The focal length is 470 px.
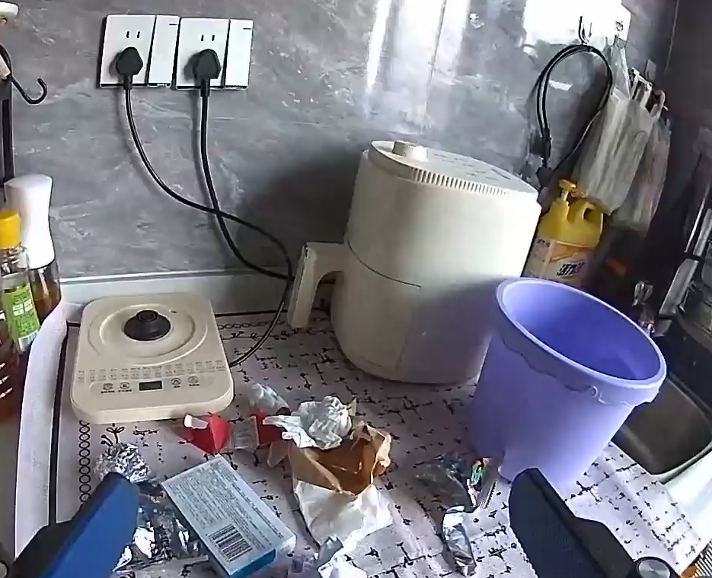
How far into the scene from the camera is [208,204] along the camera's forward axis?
1.914 ft

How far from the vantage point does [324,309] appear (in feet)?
2.25

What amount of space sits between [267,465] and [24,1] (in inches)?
22.97

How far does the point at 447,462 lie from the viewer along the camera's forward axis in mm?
432

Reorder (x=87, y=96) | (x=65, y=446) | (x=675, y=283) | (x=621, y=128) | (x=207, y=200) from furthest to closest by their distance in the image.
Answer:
1. (x=675, y=283)
2. (x=621, y=128)
3. (x=207, y=200)
4. (x=87, y=96)
5. (x=65, y=446)

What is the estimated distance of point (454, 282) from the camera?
1.634ft

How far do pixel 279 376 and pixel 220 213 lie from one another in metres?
0.21

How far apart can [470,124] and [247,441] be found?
56.1cm

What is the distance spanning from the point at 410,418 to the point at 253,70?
45.6 centimetres

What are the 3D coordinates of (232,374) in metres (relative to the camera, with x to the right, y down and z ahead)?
(-0.142, 0.097, 0.521)

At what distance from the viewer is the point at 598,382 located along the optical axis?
0.34 metres

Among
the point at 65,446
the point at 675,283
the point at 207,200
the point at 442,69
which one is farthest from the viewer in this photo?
the point at 675,283

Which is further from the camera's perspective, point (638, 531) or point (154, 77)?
point (154, 77)

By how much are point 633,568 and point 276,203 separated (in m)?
0.60

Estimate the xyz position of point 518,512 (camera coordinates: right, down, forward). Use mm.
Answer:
(43, 56, 105)

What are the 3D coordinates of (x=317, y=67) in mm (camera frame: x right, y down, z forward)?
(-44, -288, 557)

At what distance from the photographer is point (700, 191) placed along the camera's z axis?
750mm

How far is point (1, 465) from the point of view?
32.3 centimetres

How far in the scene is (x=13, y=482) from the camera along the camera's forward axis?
0.31 m

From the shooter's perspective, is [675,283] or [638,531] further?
[675,283]

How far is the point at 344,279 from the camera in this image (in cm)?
56.9

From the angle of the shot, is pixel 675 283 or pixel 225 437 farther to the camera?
pixel 675 283

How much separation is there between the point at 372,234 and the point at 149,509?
1.150ft
